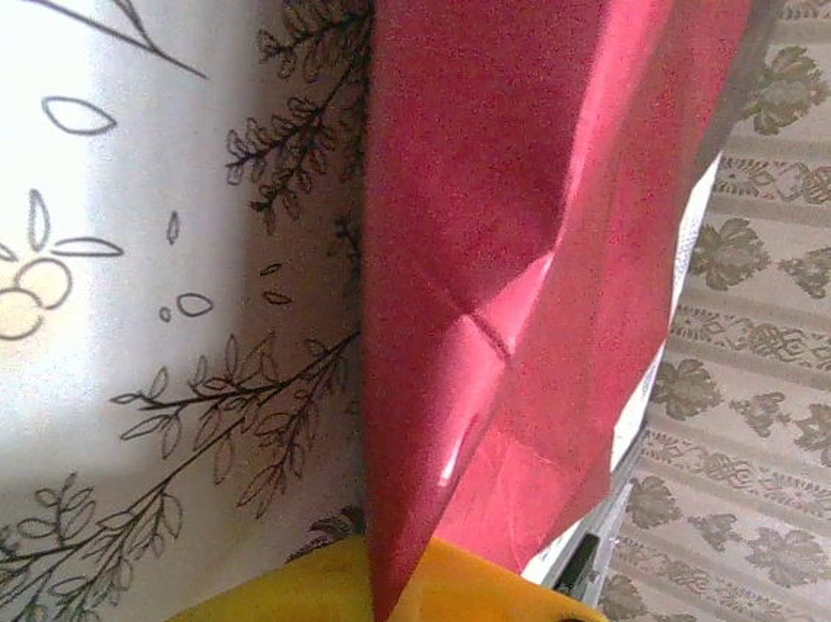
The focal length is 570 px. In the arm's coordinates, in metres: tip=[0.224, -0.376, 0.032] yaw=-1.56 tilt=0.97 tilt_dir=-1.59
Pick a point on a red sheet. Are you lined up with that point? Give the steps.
Red sheet: pixel (536, 127)
Going straight down, the gripper lands at: (305, 521)
Error right in the picture ≈ 0.007 m
Error up in the picture ≈ 0.067 m
Picture right, in the arm's axes = (cos(yaw), sin(yaw)) = (cos(-1.56), sin(-1.56)) = (0.011, -1.000)
Picture up, in the arm's axes = (-sin(yaw), cos(yaw)) = (1.000, 0.011)
Move = error right · picture right + error up · picture up = 0.007 · (0.011, -1.000) + 0.067 · (1.000, 0.011) = (0.067, -0.006) m
Target = tip + move = (0.224, -0.376) + (0.067, -0.006) = (0.291, -0.382) m
Distance to move = √(0.067² + (-0.006)²) = 0.067 m
Lined up (within 0.02 m)? 0.067 ≥ 0.02, so no
